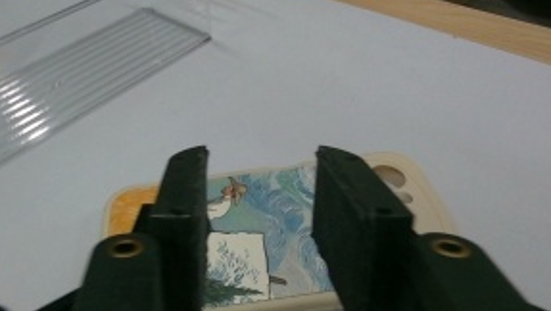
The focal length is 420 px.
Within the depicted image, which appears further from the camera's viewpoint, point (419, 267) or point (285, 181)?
point (285, 181)

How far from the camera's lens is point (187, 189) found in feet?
0.276

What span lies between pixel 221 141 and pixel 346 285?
186 mm

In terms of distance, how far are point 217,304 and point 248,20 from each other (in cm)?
26.9

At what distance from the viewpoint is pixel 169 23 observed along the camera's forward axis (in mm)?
338

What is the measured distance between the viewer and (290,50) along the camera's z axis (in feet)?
1.098

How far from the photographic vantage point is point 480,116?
0.915ft

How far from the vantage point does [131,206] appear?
0.209 meters

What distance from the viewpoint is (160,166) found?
246mm

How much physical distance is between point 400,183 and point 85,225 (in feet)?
0.555

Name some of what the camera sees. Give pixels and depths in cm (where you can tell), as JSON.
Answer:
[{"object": "phone case", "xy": [262, 246], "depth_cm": 19.4}, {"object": "clear tray", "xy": [12, 98]}]

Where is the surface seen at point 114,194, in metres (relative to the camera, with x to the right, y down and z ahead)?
(-0.086, 0.021, 0.215)

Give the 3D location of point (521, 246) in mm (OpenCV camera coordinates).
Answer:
(116, 43, 213)

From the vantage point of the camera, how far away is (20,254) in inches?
7.95

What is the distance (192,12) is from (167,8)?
0.066 feet

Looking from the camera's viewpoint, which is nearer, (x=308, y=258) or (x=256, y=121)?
(x=308, y=258)

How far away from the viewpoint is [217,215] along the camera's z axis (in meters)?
0.206

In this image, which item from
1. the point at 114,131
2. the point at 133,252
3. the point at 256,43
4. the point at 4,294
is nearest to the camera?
the point at 133,252
